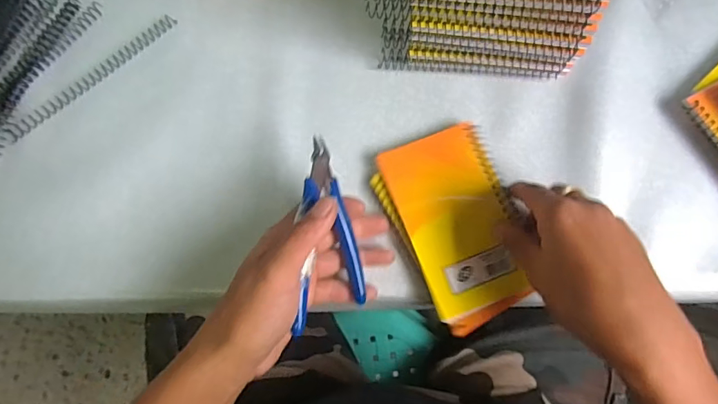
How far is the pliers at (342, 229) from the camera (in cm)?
30.5
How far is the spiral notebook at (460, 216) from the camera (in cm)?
33.9
